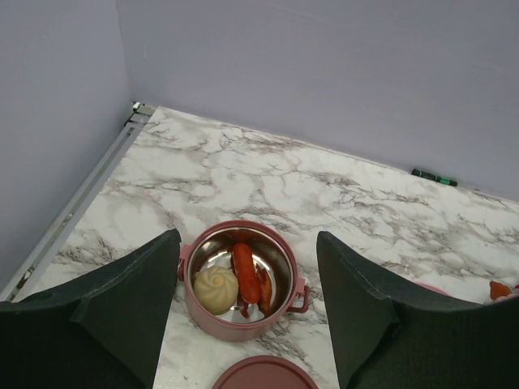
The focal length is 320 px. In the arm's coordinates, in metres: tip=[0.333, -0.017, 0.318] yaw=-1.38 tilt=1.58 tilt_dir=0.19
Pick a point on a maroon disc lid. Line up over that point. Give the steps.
Maroon disc lid: at (260, 372)
Spot straight below the gripper: (206, 377)
Gap right in the picture ≈ 0.064 m
Gap up in the picture ≈ 0.006 m
Picture right, in the arm's axes = (cos(yaw), sin(yaw)) = (cos(-1.38), sin(-1.38)) = (0.190, -0.982)
Picture up, in the arm's axes = (-sin(yaw), cos(yaw)) = (0.982, 0.190)
Move = gap right · picture right + gap up · picture up = 0.064 · (0.190, -0.982) + 0.006 · (0.982, 0.190) = (0.018, -0.062) m
Target = tip + move = (0.333, -0.017) + (0.018, -0.062) = (0.351, -0.079) m
Length of the move = √(0.018² + (-0.062)²) = 0.065 m
Lined up before moving (within 0.02 m)? 0.065 ≥ 0.02, so no
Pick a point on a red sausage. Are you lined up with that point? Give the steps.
Red sausage: at (242, 254)
Spot straight below the gripper: (206, 377)
Gap right in the picture ≈ 0.032 m
Gap up in the picture ≈ 0.149 m
Picture right, in the arm's axes = (cos(yaw), sin(yaw)) = (cos(-1.38), sin(-1.38)) = (0.190, -0.982)
Picture up, in the arm's axes = (-sin(yaw), cos(yaw)) = (0.982, 0.190)
Move = gap right · picture right + gap up · picture up = 0.032 · (0.190, -0.982) + 0.149 · (0.982, 0.190) = (0.152, -0.003) m
Target = tip + move = (0.333, -0.017) + (0.152, -0.003) = (0.485, -0.020) m
Length of the move = √(0.152² + (-0.003)²) = 0.152 m
Lined up (within 0.02 m)? 0.152 ≥ 0.02, so no
